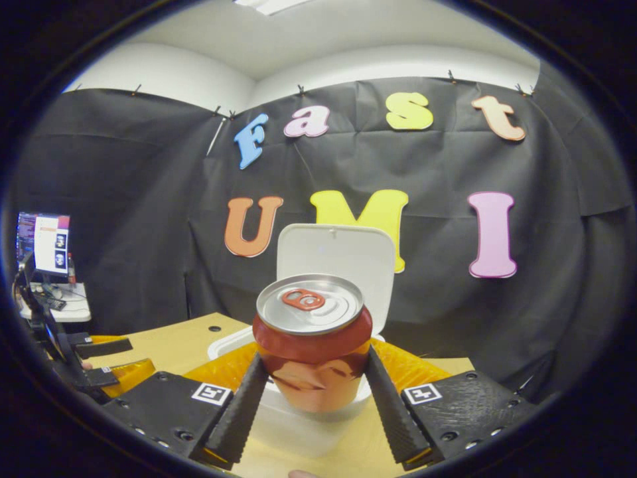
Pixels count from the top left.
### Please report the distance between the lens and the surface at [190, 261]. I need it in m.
0.974m

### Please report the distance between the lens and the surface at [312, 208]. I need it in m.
0.762m

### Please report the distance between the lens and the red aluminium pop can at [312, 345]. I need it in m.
0.086m

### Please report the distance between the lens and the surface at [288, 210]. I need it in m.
0.804m

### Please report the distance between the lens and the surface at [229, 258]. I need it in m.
0.896m

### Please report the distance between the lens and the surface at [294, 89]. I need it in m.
1.030m

